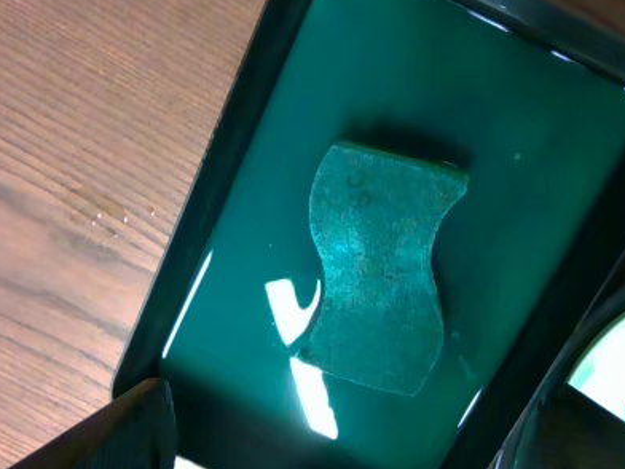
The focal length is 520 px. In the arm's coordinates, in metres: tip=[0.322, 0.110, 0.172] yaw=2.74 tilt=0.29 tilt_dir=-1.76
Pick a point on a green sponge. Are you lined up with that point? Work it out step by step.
Green sponge: at (381, 193)
Spot straight below the gripper: (374, 240)
Error right in the picture ~ 0.004 m
Error up in the picture ~ 0.022 m
Picture right, in the arm's axes = (cos(yaw), sin(yaw)) = (cos(2.74), sin(2.74)) = (-0.920, 0.391)
Picture up, in the arm's axes = (-sin(yaw), cos(yaw)) = (-0.391, -0.920)
Move = error right * picture right + error up * picture up = 0.004 * (-0.920, 0.391) + 0.022 * (-0.391, -0.920) = (-0.012, -0.019) m
Goal = tip + move = (0.322, 0.110) + (-0.012, -0.019) = (0.310, 0.091) m
Distance to move = sqrt((-0.012)**2 + (-0.019)**2) = 0.022 m
Lined up (within 0.02 m)? 0.022 >= 0.02, so no
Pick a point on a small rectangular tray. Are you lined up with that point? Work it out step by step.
Small rectangular tray: at (236, 447)
Spot straight below the gripper: (374, 240)
Error right in the picture ~ -0.075 m
Error up in the picture ~ -0.122 m
Picture right, in the arm's axes = (cos(yaw), sin(yaw)) = (cos(2.74), sin(2.74)) = (-0.920, 0.391)
Picture up, in the arm's axes = (-sin(yaw), cos(yaw)) = (-0.391, -0.920)
Move = error right * picture right + error up * picture up = -0.075 * (-0.920, 0.391) + (-0.122) * (-0.391, -0.920) = (0.117, 0.083) m
Goal = tip + move = (0.322, 0.110) + (0.117, 0.083) = (0.439, 0.193) m
Distance to move = sqrt(0.117**2 + 0.083**2) = 0.143 m
Lined up (within 0.02 m)? 0.143 >= 0.02, so no
